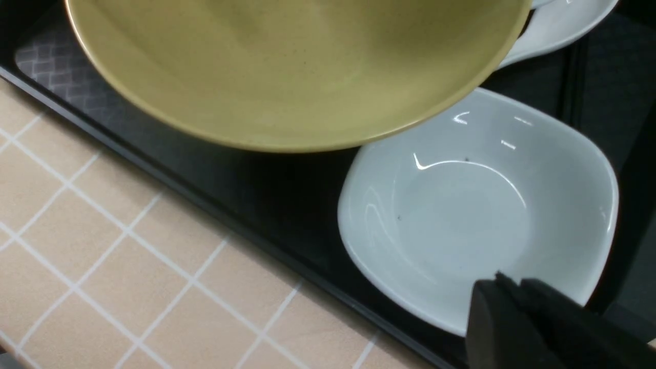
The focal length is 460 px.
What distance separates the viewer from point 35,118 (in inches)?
11.05

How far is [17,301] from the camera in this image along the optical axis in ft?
0.789

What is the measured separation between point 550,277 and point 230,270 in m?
0.160

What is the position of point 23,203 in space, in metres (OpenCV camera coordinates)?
(-0.176, 0.006, 0.261)

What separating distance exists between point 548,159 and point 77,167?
0.852ft

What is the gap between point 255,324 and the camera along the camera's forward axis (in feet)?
0.774

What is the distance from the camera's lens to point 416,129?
0.266 metres

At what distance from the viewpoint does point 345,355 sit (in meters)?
0.230

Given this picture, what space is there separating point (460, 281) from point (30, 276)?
0.224 meters

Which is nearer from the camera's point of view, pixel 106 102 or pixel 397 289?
pixel 397 289

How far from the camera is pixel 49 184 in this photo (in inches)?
10.44

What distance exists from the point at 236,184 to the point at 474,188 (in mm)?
132

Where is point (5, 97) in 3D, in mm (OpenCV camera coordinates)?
(-204, -59, 286)

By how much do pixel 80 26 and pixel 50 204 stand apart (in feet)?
0.392

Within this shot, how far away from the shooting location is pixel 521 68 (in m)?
0.291

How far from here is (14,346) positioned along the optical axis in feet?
0.761

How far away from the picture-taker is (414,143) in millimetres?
264

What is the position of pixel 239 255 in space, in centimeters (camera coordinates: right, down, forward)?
(-5.3, 3.4, 25.0)

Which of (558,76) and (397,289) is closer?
(397,289)

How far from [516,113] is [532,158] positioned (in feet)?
0.084
